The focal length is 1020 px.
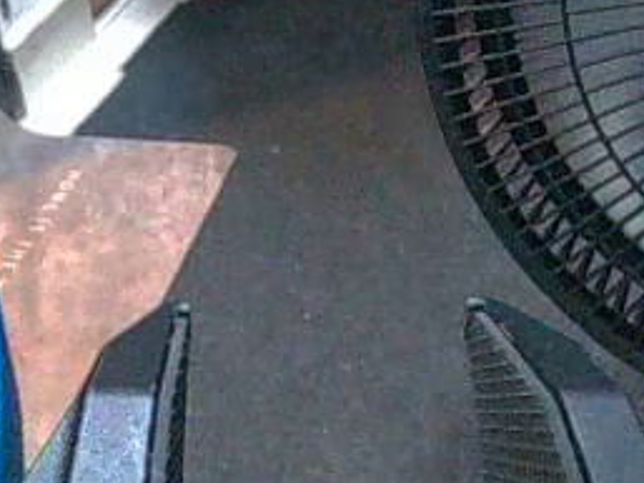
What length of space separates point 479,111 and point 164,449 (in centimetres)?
28.3

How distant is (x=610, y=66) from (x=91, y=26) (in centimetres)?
100.2

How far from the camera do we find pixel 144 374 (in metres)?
0.089

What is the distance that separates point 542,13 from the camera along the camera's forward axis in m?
0.340

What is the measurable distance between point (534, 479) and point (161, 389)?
3.4 centimetres

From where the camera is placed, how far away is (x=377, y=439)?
776 millimetres

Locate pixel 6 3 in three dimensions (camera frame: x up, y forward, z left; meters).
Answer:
(0.261, 1.069, 0.345)

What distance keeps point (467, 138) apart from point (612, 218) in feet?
0.187

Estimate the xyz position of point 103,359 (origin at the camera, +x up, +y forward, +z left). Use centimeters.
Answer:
(-1.1, 9.2, 2.0)

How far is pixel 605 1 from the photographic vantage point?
13.18 inches

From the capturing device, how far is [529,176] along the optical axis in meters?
0.357

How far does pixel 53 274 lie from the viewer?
0.912 metres

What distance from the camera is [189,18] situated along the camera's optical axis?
1278 millimetres

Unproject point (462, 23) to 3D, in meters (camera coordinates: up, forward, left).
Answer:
(0.073, 0.340, -0.046)

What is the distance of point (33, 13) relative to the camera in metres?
1.115

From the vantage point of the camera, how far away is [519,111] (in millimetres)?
351

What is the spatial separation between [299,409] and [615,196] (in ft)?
1.575
